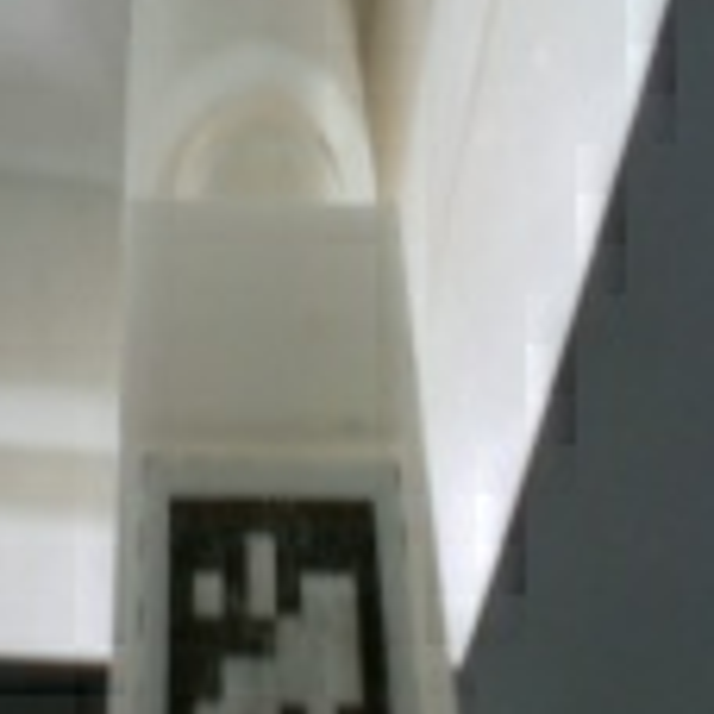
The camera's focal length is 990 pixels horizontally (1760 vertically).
Measured from the camera, the farther of pixel x=165, y=560 and pixel x=497, y=178 is pixel x=497, y=178.
Measured from the camera, the farther of pixel x=341, y=516 and pixel x=366, y=128 is pixel x=366, y=128.
Measured from the camera, the farther of pixel x=266, y=616 and pixel x=654, y=21 is pixel x=654, y=21.
The actual distance between pixel x=165, y=560 and pixel x=266, y=616 is close to 0.3 in.
From pixel x=654, y=21 to pixel x=159, y=316 it is 2.8 in.
The camera sees pixel x=159, y=316 at a depth of 3.5 in.
The vector from pixel x=366, y=128 to pixel x=497, y=178 has a length of 0.7 in.
